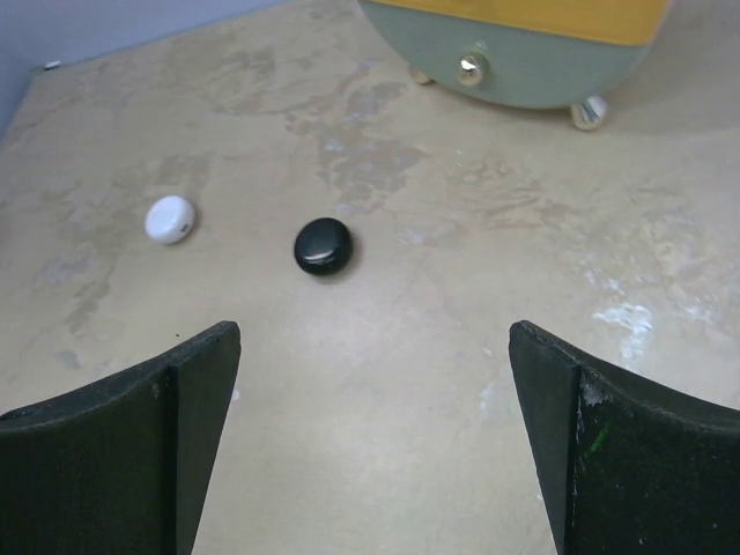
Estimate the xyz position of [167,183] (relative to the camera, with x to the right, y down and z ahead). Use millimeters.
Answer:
(-224, -107, 479)

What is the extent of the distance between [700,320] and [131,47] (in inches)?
28.99

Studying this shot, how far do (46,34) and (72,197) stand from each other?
0.32 meters

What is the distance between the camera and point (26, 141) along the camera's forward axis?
2.026ft

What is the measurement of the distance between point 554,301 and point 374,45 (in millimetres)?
324

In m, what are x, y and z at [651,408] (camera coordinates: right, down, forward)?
(0.047, 0.022, 0.077)

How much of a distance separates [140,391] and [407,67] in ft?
1.38

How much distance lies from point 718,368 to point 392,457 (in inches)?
7.86

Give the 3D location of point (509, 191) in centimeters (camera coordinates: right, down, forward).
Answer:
(10.0, -7.0, 34.4)

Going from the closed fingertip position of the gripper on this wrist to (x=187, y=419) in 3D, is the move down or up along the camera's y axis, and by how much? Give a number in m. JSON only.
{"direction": "down", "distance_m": 0.017}

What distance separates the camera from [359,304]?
34.6 cm

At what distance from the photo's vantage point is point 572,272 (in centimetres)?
30.4

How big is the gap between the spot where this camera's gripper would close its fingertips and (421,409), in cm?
16.8

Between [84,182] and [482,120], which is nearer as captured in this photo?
[482,120]

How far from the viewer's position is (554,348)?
11.6cm

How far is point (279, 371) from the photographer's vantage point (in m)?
0.35

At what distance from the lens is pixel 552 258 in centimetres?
31.2

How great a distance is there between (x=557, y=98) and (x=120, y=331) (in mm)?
413

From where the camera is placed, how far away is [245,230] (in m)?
0.41

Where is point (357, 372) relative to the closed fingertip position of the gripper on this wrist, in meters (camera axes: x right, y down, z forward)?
(-0.013, 0.048, 0.175)

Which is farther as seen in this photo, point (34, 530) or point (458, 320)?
point (458, 320)

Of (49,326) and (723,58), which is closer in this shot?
(723,58)

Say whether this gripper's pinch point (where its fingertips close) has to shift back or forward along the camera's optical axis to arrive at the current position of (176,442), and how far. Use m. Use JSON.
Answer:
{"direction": "back", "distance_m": 0.046}

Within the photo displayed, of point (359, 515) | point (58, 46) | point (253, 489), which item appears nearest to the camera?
point (359, 515)

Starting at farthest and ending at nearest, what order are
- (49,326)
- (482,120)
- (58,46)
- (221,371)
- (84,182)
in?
(58,46) → (84,182) → (49,326) → (482,120) → (221,371)

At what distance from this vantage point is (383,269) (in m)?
0.35

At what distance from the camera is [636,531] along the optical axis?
79 mm
